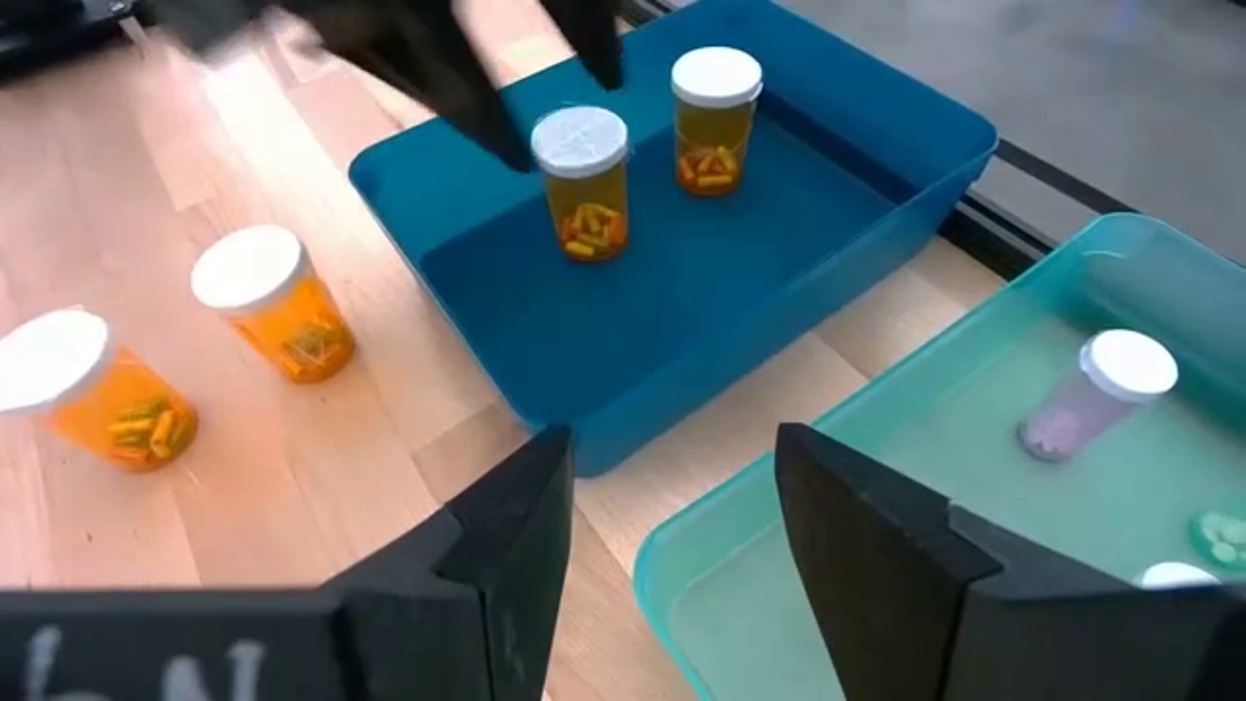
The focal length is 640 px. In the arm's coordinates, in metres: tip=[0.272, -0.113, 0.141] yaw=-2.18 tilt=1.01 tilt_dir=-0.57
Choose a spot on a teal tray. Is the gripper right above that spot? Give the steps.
Teal tray: at (1110, 505)
Where the gripper would land: (681, 656)
Gap right in the picture ~ 0.176 m
Gap up in the picture ~ 0.052 m
Picture right, in the arm's axes = (cos(yaw), sin(yaw)) = (cos(-2.18), sin(-2.18)) = (-0.572, -0.820)
Picture up, in the arm's axes = (-sin(yaw), cos(yaw)) = (0.820, -0.572)
Move = gap right * picture right + gap up * picture up = 0.176 * (-0.572, -0.820) + 0.052 * (0.820, -0.572) = (-0.058, -0.174) m
Goal = tip + move = (0.272, -0.113) + (-0.058, -0.174) = (0.214, -0.287) m
Length of the move = sqrt((-0.058)**2 + (-0.174)**2) = 0.183 m
Lined up (within 0.02 m)? 0.183 >= 0.02, so no
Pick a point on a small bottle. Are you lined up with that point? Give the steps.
Small bottle: at (1122, 378)
Where the gripper would land: (681, 656)
Gap right in the picture ~ 0.157 m
Gap up in the picture ~ 0.073 m
Picture right, in the arm's axes = (cos(yaw), sin(yaw)) = (cos(-2.18), sin(-2.18)) = (-0.572, -0.820)
Picture up, in the arm's axes = (-sin(yaw), cos(yaw)) = (0.820, -0.572)
Move = gap right * picture right + gap up * picture up = 0.157 * (-0.572, -0.820) + 0.073 * (0.820, -0.572) = (-0.030, -0.170) m
Goal = tip + move = (0.272, -0.113) + (-0.030, -0.170) = (0.242, -0.283) m
Length of the move = sqrt((-0.030)**2 + (-0.170)**2) = 0.173 m
Lined up (within 0.02 m)? 0.173 >= 0.02, so no
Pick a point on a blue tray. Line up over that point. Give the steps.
Blue tray: at (612, 341)
Where the gripper would land: (681, 656)
Gap right in the picture ~ -0.026 m
Gap up in the picture ~ 0.140 m
Picture right, in the arm's axes = (cos(yaw), sin(yaw)) = (cos(-2.18), sin(-2.18)) = (-0.572, -0.820)
Picture up, in the arm's axes = (-sin(yaw), cos(yaw)) = (0.820, -0.572)
Move = gap right * picture right + gap up * picture up = -0.026 * (-0.572, -0.820) + 0.140 * (0.820, -0.572) = (0.130, -0.059) m
Goal = tip + move = (0.272, -0.113) + (0.130, -0.059) = (0.402, -0.172) m
Length of the move = sqrt(0.130**2 + (-0.059)**2) = 0.143 m
Lined up already (within 0.02 m)? 0.143 >= 0.02, so no
